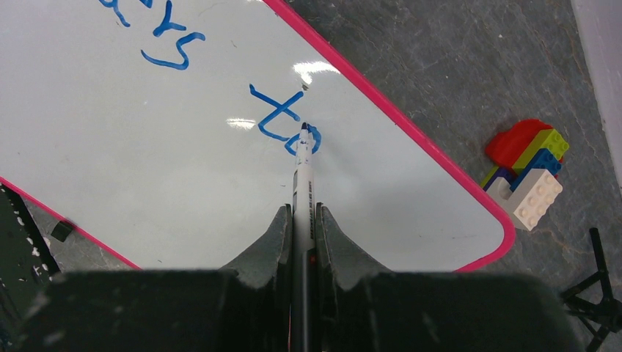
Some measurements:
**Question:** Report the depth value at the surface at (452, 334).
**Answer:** Approx. 3.0 centimeters.

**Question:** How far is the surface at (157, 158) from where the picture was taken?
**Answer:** Approx. 22.3 centimeters.

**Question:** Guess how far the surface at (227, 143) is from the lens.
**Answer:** Approx. 20.1 centimeters.

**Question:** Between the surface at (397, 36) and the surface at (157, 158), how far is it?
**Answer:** Approx. 30.7 centimeters.

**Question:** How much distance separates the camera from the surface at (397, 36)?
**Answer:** Approx. 37.9 centimeters.

